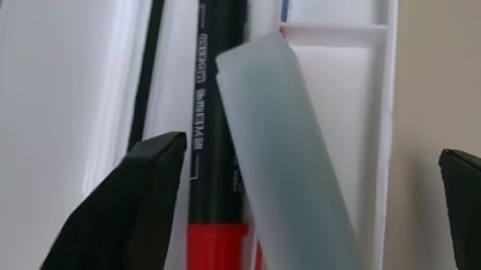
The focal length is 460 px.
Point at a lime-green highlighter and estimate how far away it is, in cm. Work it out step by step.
Pixel: (302, 224)
Opposite edges: (252, 210), (336, 182)
Size in the image = √((336 - 252)² + (210 - 182)²) = 89 px
Physical size ≈ 2.6 cm
Distance = focal length × physical size / size in the image = 460 × 2.6 / 89 = 13.4 cm
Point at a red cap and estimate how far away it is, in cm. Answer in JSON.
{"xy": [212, 242], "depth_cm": 13.7}
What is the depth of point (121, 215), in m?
0.09
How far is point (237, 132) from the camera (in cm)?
14.0
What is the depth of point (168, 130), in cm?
16.1
